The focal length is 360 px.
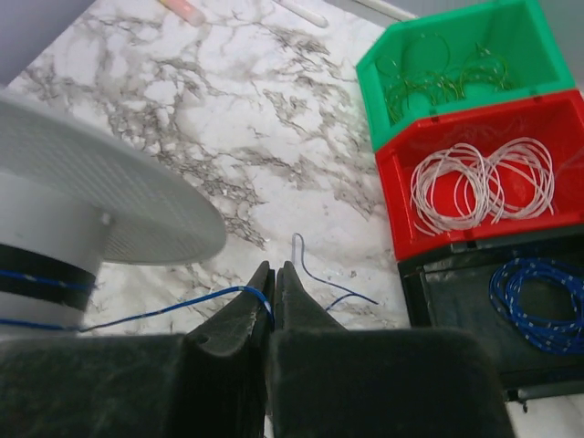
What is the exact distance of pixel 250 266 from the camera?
16.02 inches

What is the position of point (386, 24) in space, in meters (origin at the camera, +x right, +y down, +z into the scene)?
(0.124, -0.267, 0.479)

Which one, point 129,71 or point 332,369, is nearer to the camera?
point 332,369

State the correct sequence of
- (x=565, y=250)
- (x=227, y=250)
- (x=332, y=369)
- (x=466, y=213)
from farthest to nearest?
1. (x=227, y=250)
2. (x=466, y=213)
3. (x=565, y=250)
4. (x=332, y=369)

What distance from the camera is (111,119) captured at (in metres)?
0.52

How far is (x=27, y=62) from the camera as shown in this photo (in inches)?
24.99

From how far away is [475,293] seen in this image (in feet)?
1.14

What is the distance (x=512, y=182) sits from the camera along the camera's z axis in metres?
0.37

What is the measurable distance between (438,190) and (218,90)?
0.32 metres

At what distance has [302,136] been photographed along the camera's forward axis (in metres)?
0.45

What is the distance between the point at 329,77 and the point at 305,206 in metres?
0.18

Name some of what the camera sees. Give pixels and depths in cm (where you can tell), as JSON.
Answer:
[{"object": "black bin", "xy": [456, 301], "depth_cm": 34.9}, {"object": "spool", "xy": [100, 182]}]

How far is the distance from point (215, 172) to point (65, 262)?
32.1cm

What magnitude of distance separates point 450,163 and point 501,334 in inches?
6.99

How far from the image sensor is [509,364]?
32.2 cm

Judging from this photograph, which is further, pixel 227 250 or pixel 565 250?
pixel 227 250

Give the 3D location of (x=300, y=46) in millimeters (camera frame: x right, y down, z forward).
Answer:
(8, -244, 495)

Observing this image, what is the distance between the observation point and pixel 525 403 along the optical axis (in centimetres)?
31.0
